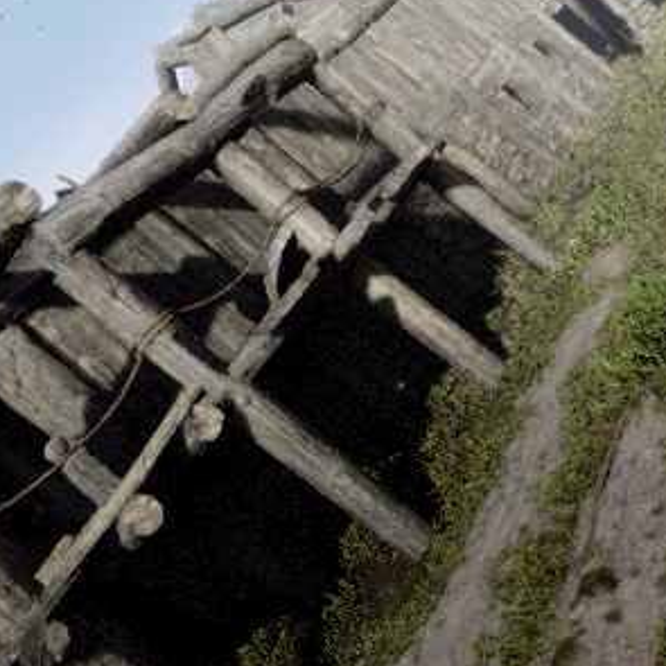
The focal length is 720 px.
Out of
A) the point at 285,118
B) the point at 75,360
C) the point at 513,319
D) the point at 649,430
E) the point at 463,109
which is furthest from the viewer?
the point at 463,109

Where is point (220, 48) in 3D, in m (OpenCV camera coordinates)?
(-1.88, -4.94, 12.68)

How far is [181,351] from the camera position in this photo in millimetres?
7381

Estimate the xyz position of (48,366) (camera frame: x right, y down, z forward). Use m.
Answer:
(-3.11, 0.32, 9.17)

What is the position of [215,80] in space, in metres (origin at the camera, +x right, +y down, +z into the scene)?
(-1.68, -3.80, 11.03)

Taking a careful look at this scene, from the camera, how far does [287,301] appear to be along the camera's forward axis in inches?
281

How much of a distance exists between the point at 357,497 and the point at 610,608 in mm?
3346

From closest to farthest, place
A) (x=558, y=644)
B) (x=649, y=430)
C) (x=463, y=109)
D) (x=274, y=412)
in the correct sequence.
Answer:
(x=558, y=644), (x=649, y=430), (x=274, y=412), (x=463, y=109)

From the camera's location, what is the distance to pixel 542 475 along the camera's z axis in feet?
19.8

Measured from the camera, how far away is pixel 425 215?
41.3 ft

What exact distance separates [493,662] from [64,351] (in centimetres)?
642

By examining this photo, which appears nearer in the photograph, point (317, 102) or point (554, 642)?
point (554, 642)

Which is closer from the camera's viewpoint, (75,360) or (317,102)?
(75,360)

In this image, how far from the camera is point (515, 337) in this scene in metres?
9.20

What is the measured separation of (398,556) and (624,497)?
3.62 m

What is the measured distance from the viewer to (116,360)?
31.5 ft

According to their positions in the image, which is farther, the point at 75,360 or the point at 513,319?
the point at 513,319

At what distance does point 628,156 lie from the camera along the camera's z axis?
9901mm

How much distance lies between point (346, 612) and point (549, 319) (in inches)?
152

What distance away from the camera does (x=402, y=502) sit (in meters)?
7.45

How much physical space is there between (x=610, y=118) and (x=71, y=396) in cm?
1136

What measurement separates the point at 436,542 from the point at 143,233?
598 cm

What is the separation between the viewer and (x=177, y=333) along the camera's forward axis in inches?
294
